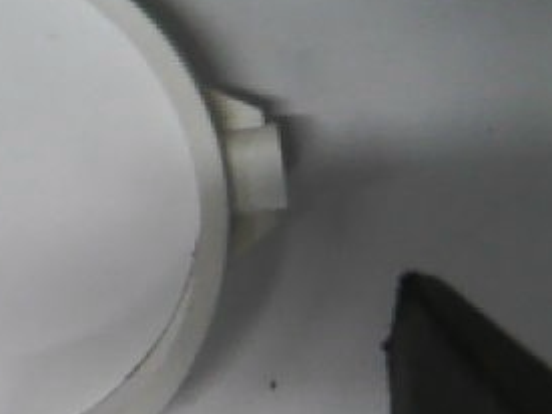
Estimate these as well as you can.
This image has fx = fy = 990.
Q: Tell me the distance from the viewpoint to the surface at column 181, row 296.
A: 21.9 cm.
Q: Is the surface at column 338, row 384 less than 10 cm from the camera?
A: No.
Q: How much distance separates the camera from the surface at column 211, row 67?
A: 21.3 cm.
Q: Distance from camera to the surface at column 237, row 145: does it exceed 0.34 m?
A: No.
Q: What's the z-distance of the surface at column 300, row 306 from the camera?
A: 22.4 cm.
